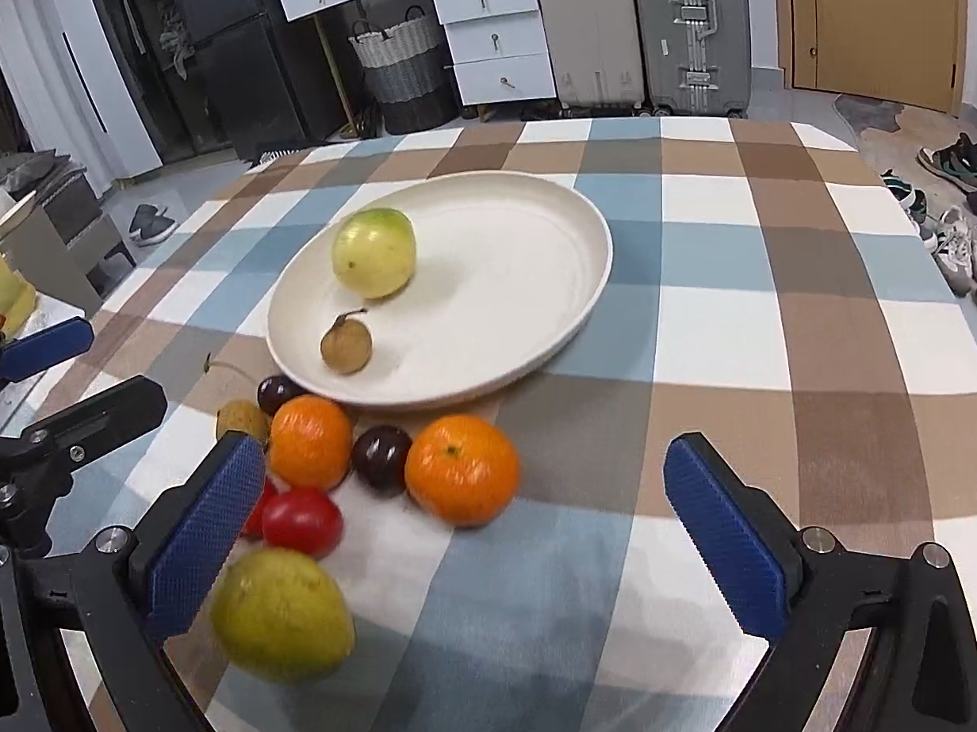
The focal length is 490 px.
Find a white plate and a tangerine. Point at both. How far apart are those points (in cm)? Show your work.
White plate: at (514, 253), depth ≈ 35.1 cm
Tangerine: at (461, 464), depth ≈ 19.6 cm
Gap in the image plane ≈ 11.0 cm
Depth gap = 35.1 - 19.6 = 15.5 cm
Straight-line distance = √(gap in the image plane² + depth gap²) = √(11.0² + 15.5²) = 19.0 cm
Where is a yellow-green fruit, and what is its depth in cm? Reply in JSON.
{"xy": [281, 618], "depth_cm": 14.0}
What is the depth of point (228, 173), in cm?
251.7
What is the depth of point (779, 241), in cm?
30.0
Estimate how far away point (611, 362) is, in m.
0.264
